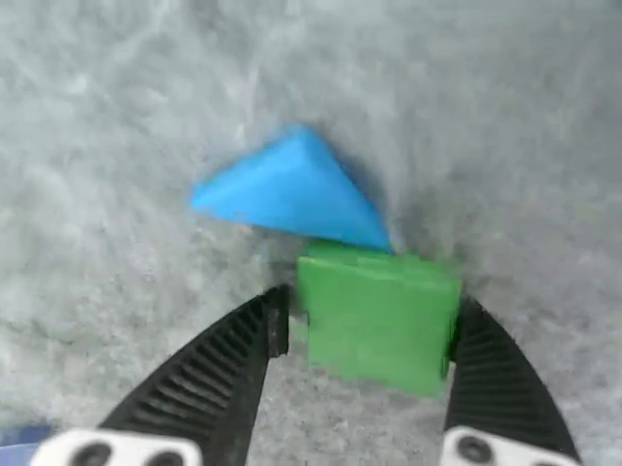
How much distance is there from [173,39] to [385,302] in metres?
0.08

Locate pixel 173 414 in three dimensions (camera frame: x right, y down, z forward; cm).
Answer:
(-2.5, 3.5, 8.3)

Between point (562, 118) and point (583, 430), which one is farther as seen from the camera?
point (583, 430)

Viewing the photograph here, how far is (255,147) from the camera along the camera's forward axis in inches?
4.08

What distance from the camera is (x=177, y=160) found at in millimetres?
105

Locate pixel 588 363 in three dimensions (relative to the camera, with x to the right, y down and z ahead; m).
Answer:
(0.083, 0.040, 0.131)

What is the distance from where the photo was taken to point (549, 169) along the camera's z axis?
0.10 m

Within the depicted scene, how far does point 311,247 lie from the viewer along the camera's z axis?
11.5 centimetres

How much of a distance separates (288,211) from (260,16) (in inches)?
1.63

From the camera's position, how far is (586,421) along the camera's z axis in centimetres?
14.3

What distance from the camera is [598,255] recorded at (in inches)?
4.42

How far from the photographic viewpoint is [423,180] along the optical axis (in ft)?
0.34

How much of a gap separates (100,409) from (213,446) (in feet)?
0.30

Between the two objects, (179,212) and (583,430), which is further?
(583,430)

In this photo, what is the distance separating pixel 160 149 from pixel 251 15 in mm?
37

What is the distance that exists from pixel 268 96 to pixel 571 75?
0.06 meters

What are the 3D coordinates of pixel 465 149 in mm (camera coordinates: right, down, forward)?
(36, -18, 100)

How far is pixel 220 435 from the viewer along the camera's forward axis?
0.263 feet

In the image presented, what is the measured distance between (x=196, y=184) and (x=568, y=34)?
3.41 inches

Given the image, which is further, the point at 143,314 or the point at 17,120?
the point at 143,314

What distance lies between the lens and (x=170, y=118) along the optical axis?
10.1 centimetres
